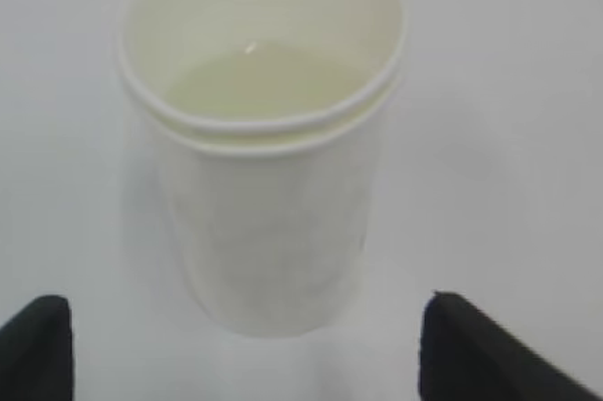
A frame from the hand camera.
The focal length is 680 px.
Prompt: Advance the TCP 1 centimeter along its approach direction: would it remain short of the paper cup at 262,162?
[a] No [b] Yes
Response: b

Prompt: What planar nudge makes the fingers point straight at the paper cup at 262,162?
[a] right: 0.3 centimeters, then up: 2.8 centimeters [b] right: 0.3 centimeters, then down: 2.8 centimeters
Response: a

